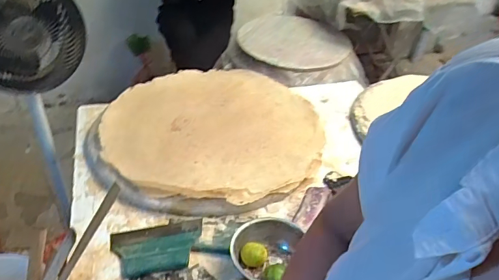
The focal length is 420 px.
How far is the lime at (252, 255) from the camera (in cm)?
86.4
